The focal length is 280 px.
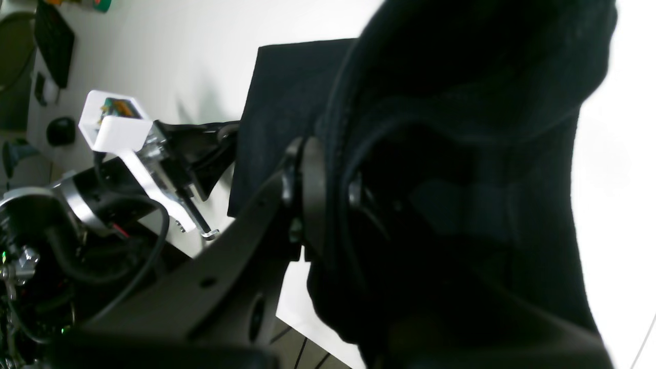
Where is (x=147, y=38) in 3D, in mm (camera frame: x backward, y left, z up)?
(-448, 291, 235)

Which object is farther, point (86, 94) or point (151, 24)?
point (86, 94)

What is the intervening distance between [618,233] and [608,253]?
12 millimetres

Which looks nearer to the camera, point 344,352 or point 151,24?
point 344,352

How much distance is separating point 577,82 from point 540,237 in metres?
0.087

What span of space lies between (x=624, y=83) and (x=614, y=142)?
0.105 ft

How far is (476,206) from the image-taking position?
171 millimetres

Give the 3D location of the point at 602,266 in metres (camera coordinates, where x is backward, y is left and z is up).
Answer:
(-0.155, -0.153, -0.045)

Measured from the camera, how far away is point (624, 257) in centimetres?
15.0

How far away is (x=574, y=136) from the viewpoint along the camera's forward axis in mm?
154

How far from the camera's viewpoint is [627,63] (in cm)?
14.9

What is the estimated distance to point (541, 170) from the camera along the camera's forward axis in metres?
0.159

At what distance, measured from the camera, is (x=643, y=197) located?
0.146 meters

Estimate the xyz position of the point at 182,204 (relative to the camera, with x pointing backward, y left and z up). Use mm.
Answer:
(-244, 127, -17)

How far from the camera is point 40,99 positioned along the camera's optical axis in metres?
0.816

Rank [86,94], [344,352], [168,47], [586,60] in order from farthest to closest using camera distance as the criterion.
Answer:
[86,94] > [168,47] > [344,352] > [586,60]

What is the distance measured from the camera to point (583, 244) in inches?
6.16

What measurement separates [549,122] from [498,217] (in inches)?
2.34

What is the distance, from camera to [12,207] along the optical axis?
21.0 cm

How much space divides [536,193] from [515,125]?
41mm

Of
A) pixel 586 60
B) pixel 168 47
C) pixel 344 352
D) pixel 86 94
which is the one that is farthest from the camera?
pixel 86 94

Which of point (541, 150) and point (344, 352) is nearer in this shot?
point (541, 150)

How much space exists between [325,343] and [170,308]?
24.1 cm
